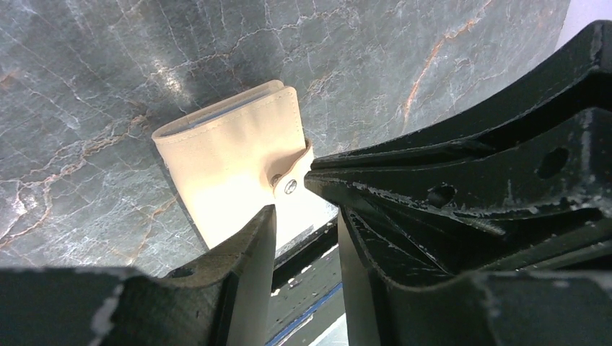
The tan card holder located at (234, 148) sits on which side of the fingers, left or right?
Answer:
left
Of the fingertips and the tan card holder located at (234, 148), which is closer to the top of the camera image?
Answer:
the tan card holder located at (234, 148)
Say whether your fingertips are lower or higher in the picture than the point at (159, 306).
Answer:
higher
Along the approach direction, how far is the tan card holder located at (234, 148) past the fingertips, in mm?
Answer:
33
